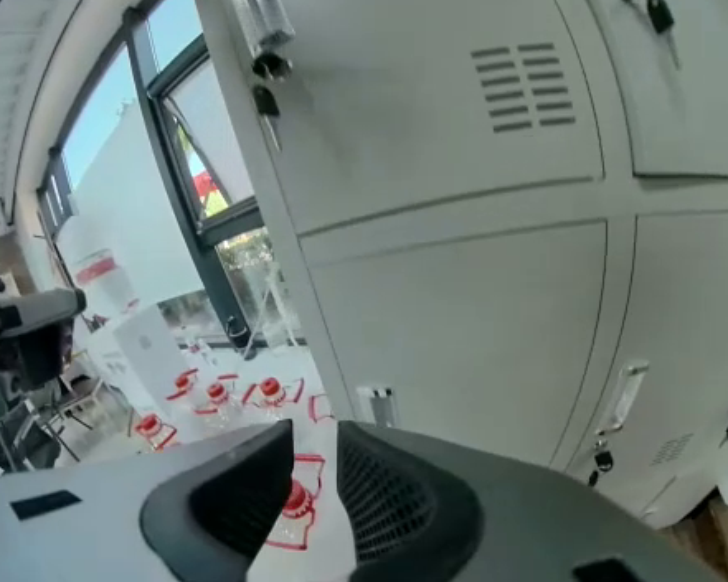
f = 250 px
How much distance lies between the spot at pixel column 162, row 267 and the spot at pixel column 464, row 210, point to point? Give it in feet. Just the number.

5.7

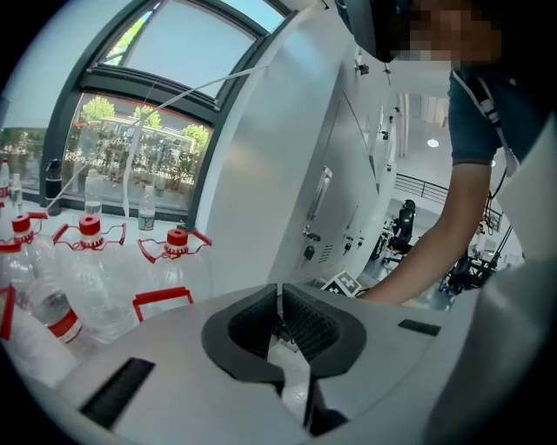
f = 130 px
How much distance lies between the spot at pixel column 298, row 187 and the spot at pixel column 324, row 108, point to point? Give it in feet. Just the number.

0.6

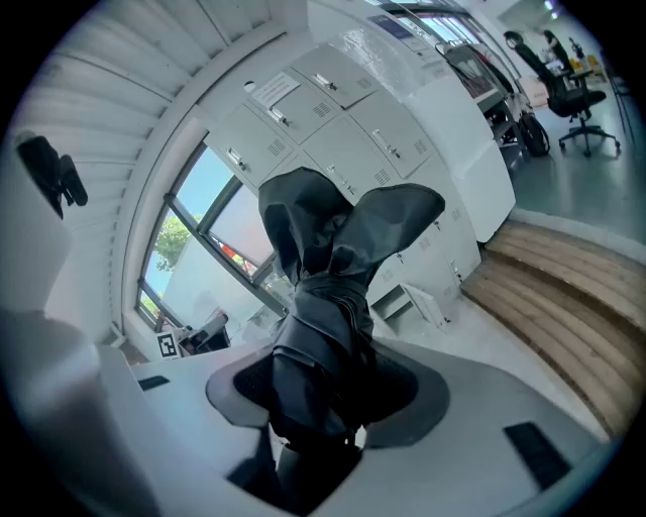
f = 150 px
How much distance lies between the spot at pixel column 240, row 186 and the spot at pixel column 276, row 293, point to point? Give it in feet. Just the number.

4.5

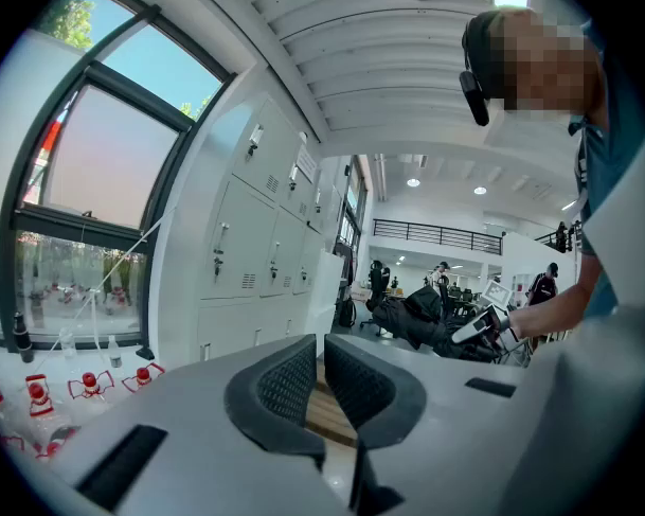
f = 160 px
How much distance lies between the spot at pixel column 184, row 344 and the spot at pixel column 210, row 330, point to point? Give it in feet. Just the number.

0.4

